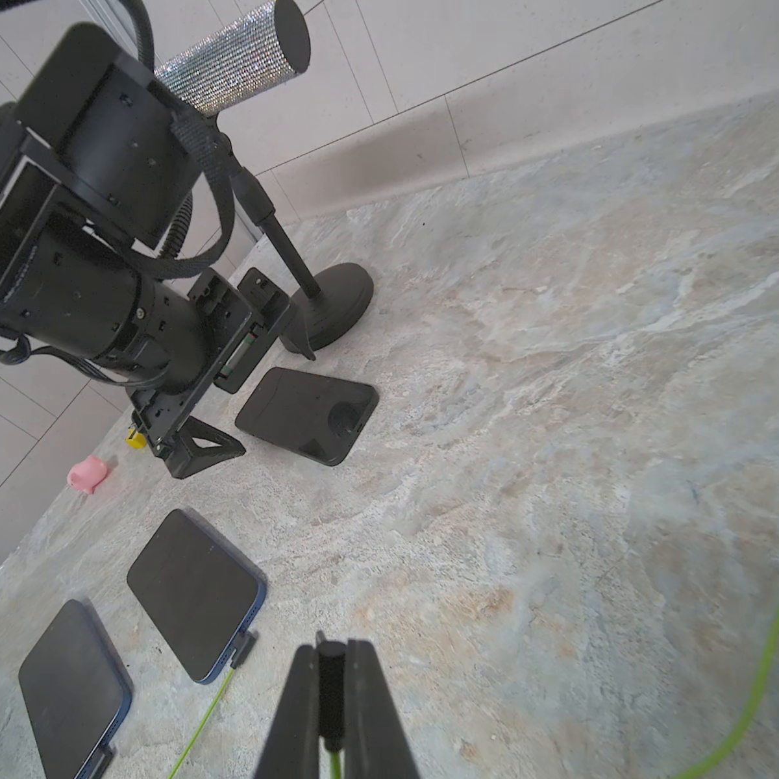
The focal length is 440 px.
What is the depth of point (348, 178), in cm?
59.7
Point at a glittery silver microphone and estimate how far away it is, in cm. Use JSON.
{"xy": [258, 52], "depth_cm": 27.6}
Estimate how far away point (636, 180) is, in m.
0.340
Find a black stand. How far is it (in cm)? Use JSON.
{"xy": [332, 298], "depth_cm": 45.5}
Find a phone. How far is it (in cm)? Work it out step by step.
Location: (306, 412)
Edge pixels: (290, 451), (320, 375)
Size in pixels = √((320 − 290)² + (451 − 375)²) = 82 px
True size ≈ 7.2 cm
Distance = focal length × true size / size in pixels = 440 × 7.2 / 82 = 38.6 cm
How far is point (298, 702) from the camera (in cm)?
7.5
